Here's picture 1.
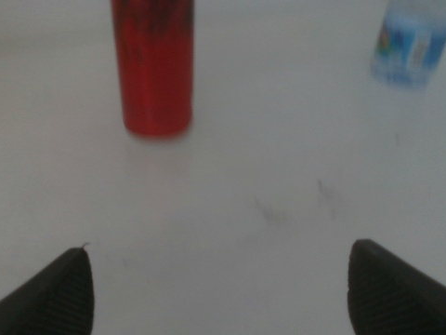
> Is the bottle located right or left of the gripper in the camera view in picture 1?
right
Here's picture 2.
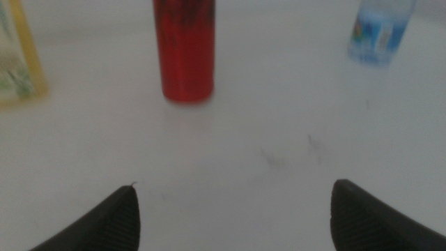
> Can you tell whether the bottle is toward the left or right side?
right
